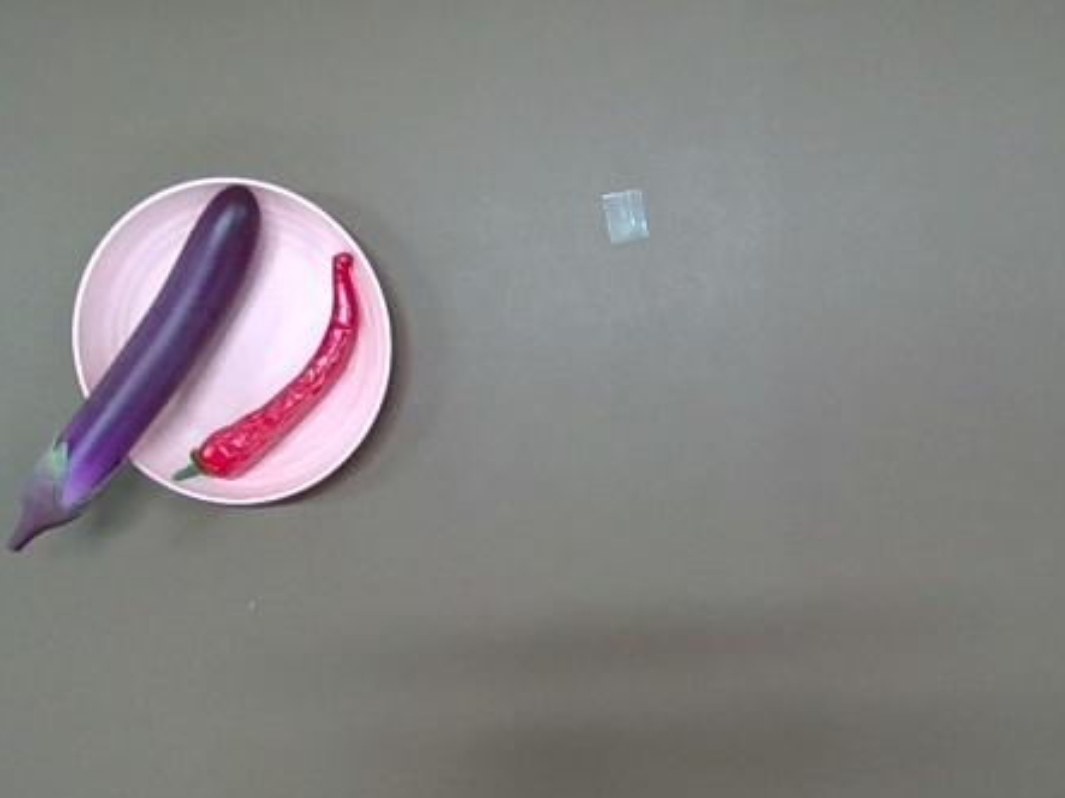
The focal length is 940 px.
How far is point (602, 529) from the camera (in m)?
0.602
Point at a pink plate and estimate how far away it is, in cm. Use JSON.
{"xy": [277, 325], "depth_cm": 58.8}
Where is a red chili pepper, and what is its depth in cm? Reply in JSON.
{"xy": [234, 445], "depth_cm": 58.0}
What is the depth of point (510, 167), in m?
0.578
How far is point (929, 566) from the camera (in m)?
0.599
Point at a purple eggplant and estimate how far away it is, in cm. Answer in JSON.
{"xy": [207, 277], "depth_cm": 55.3}
